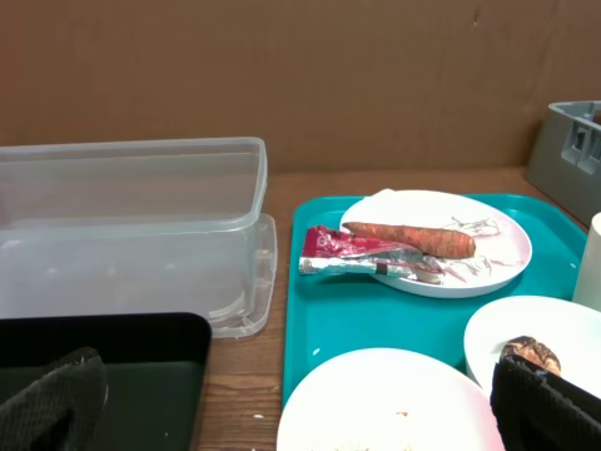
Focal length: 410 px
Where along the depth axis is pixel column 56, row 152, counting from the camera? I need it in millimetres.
Its depth is about 425 mm.
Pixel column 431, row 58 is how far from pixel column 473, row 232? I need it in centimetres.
approx 25.3 cm
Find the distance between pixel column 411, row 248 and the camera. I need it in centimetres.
Looks like 37.0 cm.
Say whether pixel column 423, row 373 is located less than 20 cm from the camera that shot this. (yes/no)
no
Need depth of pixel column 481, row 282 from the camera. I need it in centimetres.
Roughly 36.3 cm from the viewpoint.
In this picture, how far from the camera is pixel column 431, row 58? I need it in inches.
Roughly 21.2 in.
